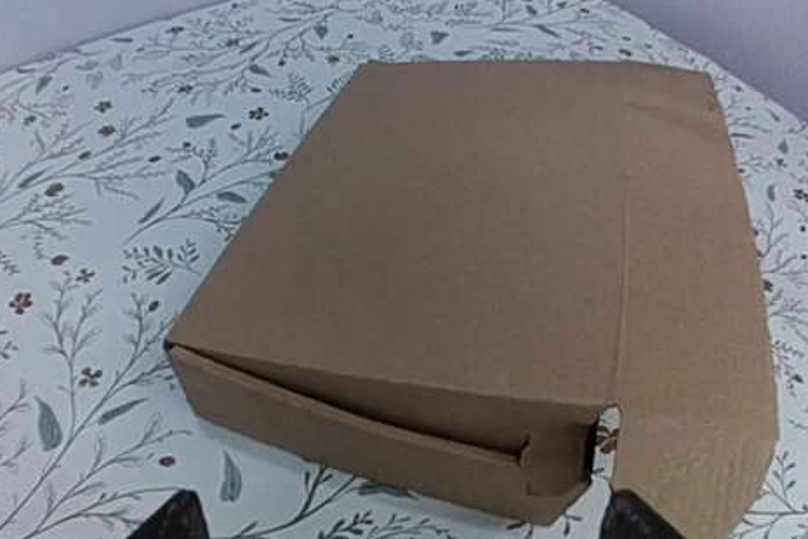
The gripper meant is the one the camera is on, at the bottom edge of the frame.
How much left-right adjustment before the fingers are lined up with the cardboard at column 496, row 252 in cm? Just the number. Use signs: + is right.
3.8
how much further does the gripper need to advance to be level with the cardboard at column 496, row 252
In cm, please. Just the number.
15.5
